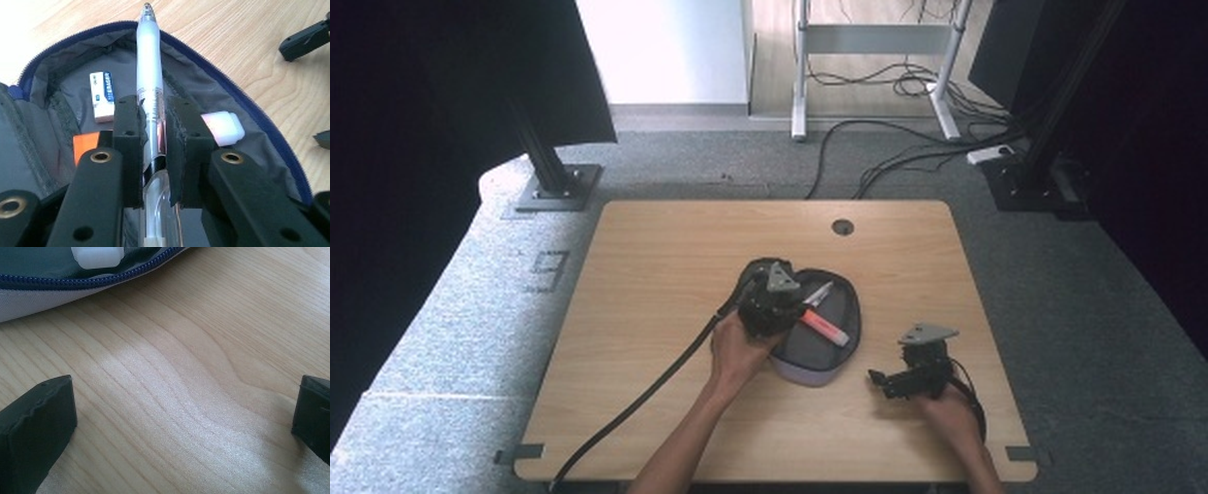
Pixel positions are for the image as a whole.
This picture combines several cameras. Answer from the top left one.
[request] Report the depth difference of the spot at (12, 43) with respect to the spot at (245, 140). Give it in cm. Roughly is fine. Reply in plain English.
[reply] Around 5 cm, I think.
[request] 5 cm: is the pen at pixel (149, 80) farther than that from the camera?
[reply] Yep
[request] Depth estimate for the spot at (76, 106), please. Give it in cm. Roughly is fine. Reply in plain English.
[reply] Approximately 21 cm.
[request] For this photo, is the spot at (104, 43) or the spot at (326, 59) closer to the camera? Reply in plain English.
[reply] The spot at (104, 43) is closer to the camera.
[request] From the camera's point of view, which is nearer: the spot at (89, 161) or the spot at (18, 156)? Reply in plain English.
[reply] That's the spot at (89, 161).
